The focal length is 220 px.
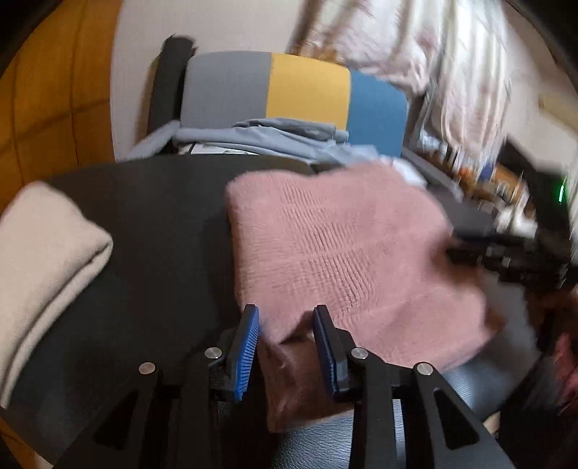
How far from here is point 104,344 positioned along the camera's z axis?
0.437ft

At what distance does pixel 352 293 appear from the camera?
141 millimetres

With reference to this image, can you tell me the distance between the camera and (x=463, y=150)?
3.430ft

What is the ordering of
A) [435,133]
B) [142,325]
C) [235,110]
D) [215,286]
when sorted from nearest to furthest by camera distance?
[142,325] → [215,286] → [235,110] → [435,133]

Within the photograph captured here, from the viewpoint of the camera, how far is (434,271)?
0.532ft

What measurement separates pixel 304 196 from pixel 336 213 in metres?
0.032

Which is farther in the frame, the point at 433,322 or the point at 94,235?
the point at 94,235

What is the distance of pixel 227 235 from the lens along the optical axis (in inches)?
10.26

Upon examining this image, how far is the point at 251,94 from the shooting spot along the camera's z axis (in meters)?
0.772

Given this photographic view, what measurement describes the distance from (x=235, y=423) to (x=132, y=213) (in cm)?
30.3

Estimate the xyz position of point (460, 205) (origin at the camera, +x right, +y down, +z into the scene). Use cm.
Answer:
(56.2, -14.8, 53.9)

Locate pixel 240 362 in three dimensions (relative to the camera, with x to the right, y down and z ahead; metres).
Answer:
(-0.016, 0.040, 0.072)

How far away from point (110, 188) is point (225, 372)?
1.423 ft

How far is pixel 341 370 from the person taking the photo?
6.9 cm

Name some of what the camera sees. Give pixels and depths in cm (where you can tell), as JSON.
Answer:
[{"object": "folded cream garment", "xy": [47, 252]}, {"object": "black table", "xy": [163, 223], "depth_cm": 26.2}, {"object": "pink knitted sweater", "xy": [344, 252], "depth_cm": 16.1}]

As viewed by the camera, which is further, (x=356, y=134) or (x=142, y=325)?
(x=356, y=134)

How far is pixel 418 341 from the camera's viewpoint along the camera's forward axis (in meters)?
0.117

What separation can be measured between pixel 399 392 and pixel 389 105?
1.270m
